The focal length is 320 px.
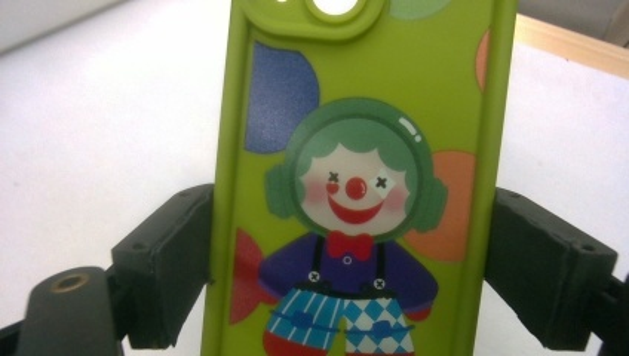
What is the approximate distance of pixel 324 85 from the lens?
7.9 centimetres

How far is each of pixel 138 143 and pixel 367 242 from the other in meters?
0.202

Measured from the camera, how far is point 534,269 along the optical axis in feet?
0.224

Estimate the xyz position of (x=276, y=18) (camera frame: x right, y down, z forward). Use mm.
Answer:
(-9, -39, 78)

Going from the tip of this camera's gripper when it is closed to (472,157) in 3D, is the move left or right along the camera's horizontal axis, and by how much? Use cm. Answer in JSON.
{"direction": "right", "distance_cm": 2.9}

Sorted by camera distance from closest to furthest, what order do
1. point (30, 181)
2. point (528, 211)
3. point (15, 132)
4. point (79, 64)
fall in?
point (528, 211) < point (30, 181) < point (15, 132) < point (79, 64)

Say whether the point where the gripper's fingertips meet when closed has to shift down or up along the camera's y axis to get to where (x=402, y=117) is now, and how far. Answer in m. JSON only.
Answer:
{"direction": "up", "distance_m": 0.021}

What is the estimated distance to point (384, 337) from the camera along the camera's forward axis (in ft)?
0.261

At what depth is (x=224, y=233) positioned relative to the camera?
8.2 cm

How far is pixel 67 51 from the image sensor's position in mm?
281

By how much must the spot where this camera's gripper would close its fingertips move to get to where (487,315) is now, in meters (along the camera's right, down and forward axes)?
(0.079, 0.063, 0.050)

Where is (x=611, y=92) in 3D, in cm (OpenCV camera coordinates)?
(24.3, -6.9, 26.1)

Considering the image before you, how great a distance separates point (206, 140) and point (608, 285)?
0.217 meters

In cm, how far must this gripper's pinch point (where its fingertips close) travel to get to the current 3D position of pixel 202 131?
15.4

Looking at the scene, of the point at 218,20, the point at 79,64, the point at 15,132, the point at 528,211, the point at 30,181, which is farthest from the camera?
the point at 218,20

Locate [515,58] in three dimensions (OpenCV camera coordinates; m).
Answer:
(0.180, -0.106, 0.286)

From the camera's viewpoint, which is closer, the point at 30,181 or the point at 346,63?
the point at 346,63

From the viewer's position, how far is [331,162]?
0.257 ft

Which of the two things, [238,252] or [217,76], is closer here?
[238,252]

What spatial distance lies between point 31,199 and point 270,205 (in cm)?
20.1

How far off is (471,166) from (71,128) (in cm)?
26.4

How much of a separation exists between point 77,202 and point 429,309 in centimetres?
21.0

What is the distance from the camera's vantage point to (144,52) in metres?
0.282

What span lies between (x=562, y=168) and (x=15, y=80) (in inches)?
16.43

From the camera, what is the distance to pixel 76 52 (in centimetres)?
28.0

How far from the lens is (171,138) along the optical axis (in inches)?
8.94

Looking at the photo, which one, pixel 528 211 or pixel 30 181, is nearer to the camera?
pixel 528 211
